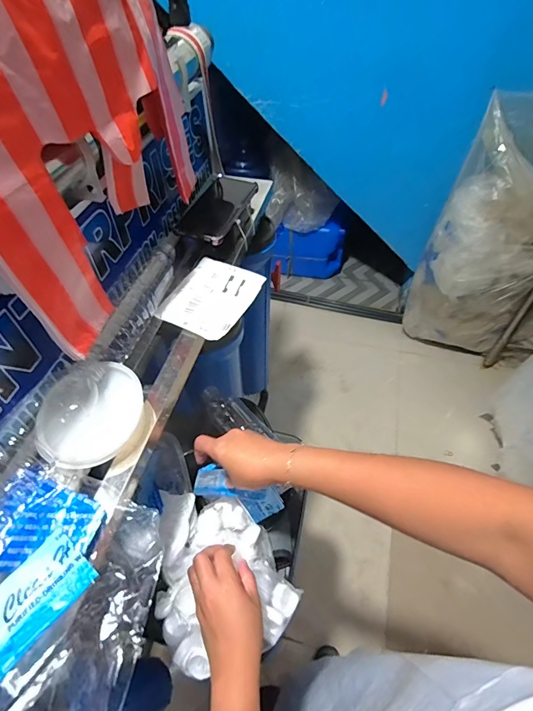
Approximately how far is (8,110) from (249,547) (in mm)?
528

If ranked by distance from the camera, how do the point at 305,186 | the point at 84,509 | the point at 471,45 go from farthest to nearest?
1. the point at 305,186
2. the point at 471,45
3. the point at 84,509

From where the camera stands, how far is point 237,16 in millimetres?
1174

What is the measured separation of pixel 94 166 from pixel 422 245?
1.481 m

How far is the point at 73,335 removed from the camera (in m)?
0.369

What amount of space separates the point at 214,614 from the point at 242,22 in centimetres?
152.5

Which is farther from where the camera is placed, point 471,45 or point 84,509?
point 471,45

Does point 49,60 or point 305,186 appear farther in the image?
point 305,186

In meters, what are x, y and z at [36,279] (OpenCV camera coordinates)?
(-0.192, -0.063, 0.318)

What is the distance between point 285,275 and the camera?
203.0 cm

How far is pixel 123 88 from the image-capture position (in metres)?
0.356

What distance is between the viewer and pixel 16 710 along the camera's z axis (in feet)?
0.843

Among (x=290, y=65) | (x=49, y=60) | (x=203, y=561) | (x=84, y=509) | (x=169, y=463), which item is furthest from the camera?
(x=290, y=65)

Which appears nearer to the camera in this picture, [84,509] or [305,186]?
[84,509]

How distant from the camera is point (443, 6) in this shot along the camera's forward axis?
1.077m

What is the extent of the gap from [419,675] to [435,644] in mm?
804

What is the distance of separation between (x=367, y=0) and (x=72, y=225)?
4.118 ft

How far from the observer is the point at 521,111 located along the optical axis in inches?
45.85

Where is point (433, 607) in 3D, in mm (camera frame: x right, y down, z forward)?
(451, 680, 1030)

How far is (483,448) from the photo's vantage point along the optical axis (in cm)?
142.7

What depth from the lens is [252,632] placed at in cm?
41.5

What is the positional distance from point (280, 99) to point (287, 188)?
0.423m

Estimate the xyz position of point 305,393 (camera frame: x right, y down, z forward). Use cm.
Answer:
(17.1, 16.7, 168.4)
